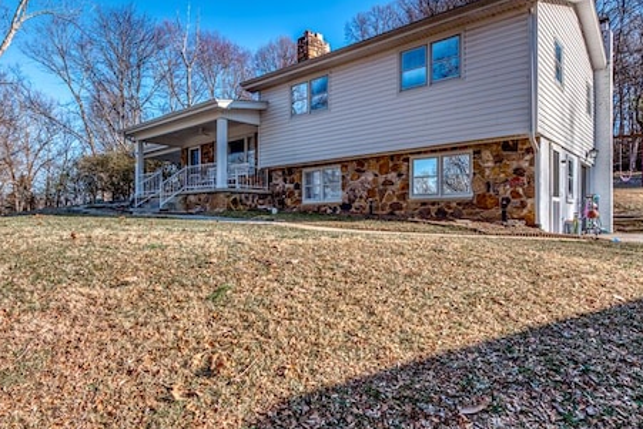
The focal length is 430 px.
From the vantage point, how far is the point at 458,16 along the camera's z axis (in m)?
9.25

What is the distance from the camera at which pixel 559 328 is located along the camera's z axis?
3.46m

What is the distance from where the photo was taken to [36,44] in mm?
23187

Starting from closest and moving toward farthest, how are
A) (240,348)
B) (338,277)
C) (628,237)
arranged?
(240,348) < (338,277) < (628,237)

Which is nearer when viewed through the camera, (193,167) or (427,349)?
(427,349)

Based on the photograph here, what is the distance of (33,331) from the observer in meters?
2.96

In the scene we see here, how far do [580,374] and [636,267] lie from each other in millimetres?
3238

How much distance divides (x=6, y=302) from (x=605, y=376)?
14.2ft

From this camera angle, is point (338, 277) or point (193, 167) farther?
point (193, 167)

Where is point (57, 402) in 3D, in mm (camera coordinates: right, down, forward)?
(-1518, 1081, 2352)

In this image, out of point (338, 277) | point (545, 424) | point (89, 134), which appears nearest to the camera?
point (545, 424)

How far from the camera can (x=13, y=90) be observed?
67.2ft

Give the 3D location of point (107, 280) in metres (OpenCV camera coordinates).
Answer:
(-1.95, 0.60, 3.76)

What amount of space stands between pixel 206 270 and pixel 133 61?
2529 centimetres

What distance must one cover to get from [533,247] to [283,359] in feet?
14.7

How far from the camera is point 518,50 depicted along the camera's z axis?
888cm

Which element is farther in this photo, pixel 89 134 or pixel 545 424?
pixel 89 134

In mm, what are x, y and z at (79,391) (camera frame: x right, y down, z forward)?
(-1443, 1050, 2442)

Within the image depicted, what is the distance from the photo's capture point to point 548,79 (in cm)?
941

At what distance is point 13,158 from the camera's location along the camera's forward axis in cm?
2064

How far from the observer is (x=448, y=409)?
2471mm

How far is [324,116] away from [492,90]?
4.37m

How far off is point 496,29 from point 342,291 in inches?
305
